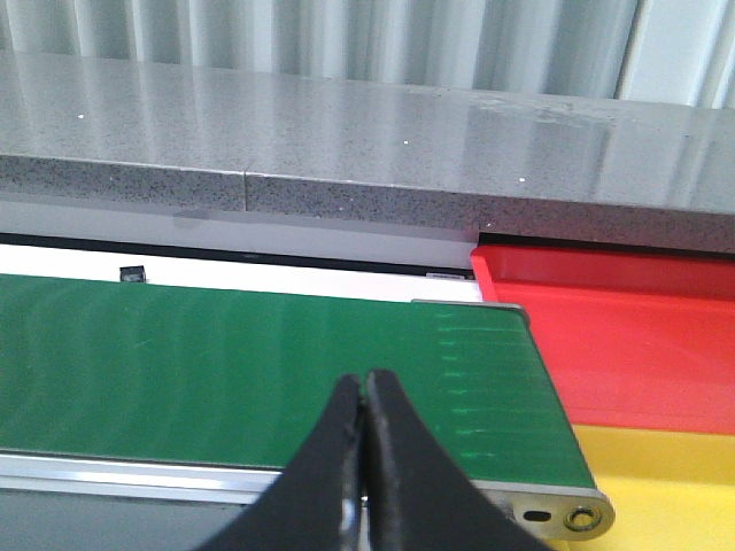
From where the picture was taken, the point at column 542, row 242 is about 21.3 in away.
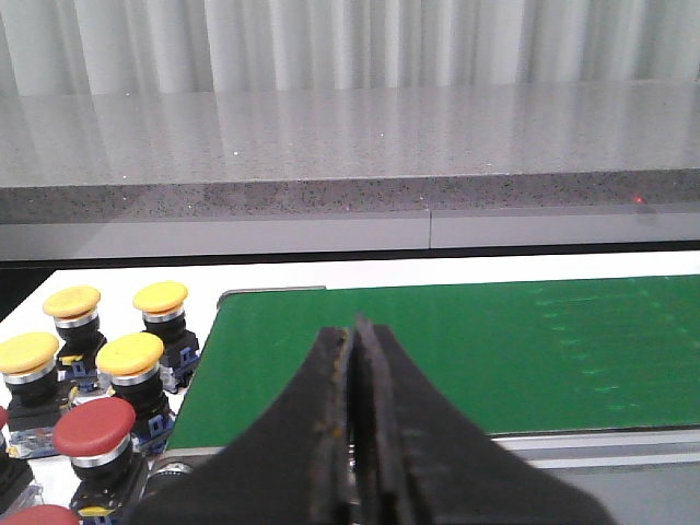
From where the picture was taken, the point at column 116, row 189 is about 22.0 in away.
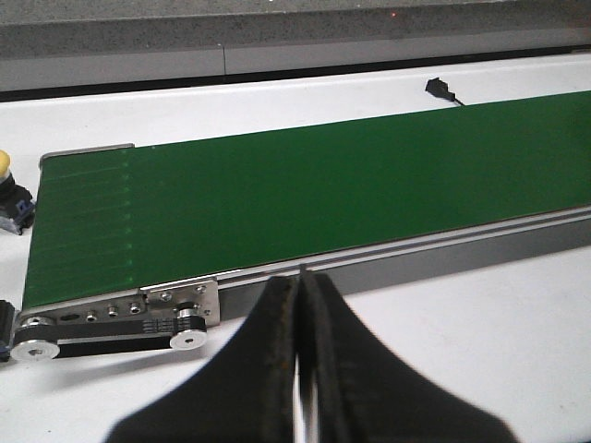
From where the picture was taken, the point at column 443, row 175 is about 16.1 in away.
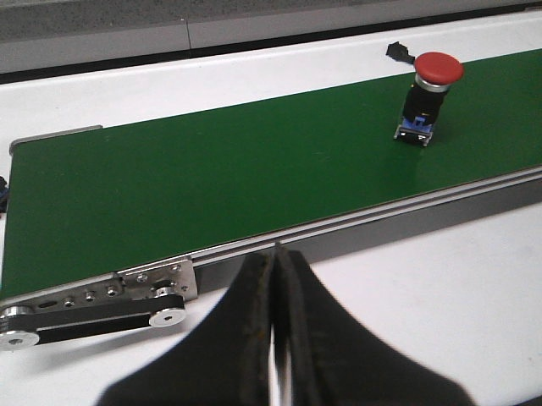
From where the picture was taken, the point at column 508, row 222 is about 16.2 in away.
